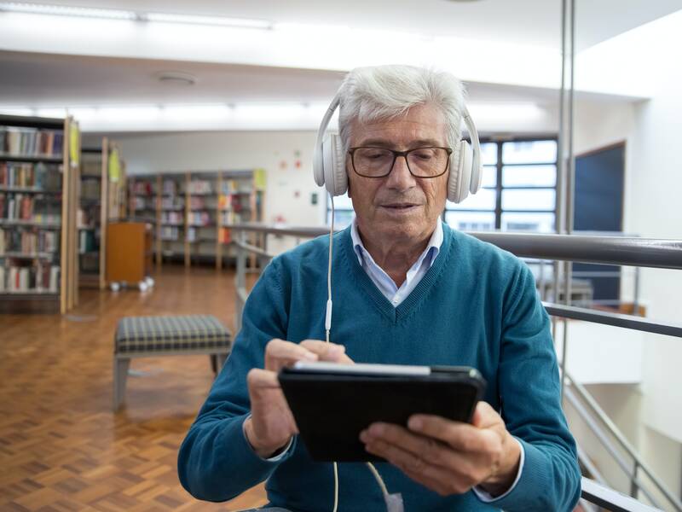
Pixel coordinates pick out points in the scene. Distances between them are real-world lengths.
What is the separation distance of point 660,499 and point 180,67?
7.16 metres

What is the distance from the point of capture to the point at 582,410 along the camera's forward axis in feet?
10.7

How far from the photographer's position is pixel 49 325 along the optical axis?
5.39 meters

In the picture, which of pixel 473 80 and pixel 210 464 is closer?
pixel 210 464

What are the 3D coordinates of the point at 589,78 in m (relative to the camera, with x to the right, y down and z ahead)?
(2.85, -2.03, 6.58)

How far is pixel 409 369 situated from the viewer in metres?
0.58

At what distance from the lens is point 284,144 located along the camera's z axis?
12234mm

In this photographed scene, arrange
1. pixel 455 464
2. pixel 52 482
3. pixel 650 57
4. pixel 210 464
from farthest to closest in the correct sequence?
pixel 650 57
pixel 52 482
pixel 210 464
pixel 455 464

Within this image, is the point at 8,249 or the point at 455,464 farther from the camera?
the point at 8,249

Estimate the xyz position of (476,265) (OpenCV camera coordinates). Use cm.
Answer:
(24, 2, 102)

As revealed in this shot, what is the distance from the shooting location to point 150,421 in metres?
2.92

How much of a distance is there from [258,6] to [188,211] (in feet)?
26.3

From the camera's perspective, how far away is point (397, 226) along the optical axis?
40.1 inches

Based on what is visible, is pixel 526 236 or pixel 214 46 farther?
pixel 214 46

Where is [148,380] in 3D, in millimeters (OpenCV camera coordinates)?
(-1221, 788, 3646)

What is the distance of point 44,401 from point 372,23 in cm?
466

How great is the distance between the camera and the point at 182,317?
3602mm

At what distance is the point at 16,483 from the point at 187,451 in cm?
166

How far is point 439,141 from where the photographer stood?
1.01 metres

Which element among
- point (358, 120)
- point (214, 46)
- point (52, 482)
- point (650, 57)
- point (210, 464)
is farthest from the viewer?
point (214, 46)

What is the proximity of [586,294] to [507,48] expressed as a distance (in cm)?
302

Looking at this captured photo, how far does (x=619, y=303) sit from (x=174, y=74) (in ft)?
20.5

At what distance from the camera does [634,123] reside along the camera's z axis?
669 centimetres
